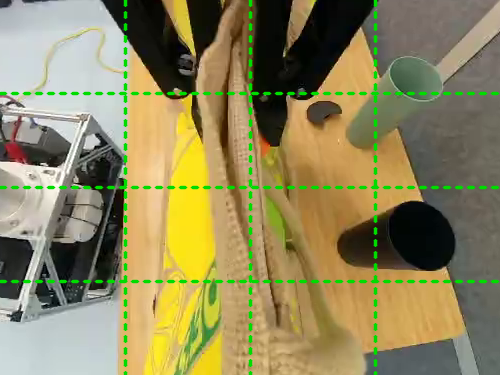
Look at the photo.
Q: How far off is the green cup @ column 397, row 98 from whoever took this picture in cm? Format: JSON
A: {"result_cm": 37.8}
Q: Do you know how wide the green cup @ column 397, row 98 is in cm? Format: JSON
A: {"result_cm": 7.7}
